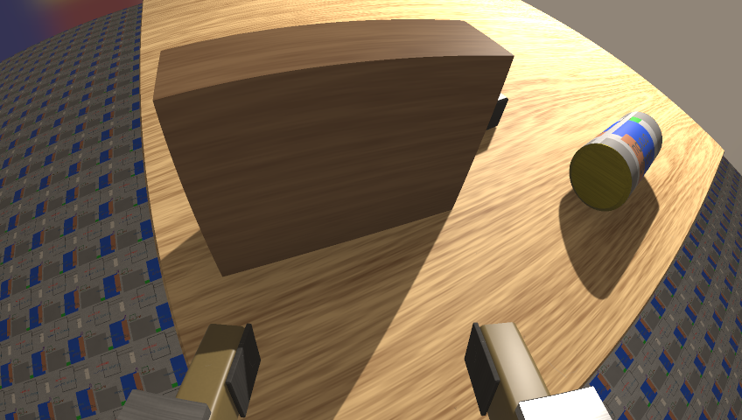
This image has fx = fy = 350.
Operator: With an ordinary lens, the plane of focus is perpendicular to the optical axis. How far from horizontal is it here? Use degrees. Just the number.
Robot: 40
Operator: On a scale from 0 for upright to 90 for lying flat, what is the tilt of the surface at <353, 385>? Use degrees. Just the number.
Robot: 90
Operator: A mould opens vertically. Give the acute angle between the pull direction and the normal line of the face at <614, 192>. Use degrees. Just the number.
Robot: 90
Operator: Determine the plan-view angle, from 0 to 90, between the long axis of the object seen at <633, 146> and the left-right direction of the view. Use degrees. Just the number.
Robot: 36
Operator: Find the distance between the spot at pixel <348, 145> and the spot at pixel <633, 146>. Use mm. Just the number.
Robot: 221
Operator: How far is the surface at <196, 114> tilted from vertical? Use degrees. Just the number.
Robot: 0
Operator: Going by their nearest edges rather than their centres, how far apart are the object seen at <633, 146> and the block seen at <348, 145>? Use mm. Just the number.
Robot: 104
